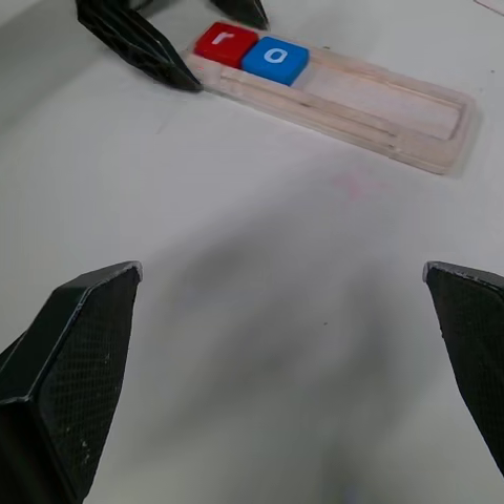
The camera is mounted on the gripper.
**The wooden tray located at [414, 121] should sit in the middle of the final image. Trimming is not allowed, only adding canvas: which side, right or left?
1) right
2) left**
1)

**Suppose the robot wants the wooden tray located at [414, 121] to leave its view as fast as possible. Should it rotate the camera right or left?
1) right
2) left**
2)

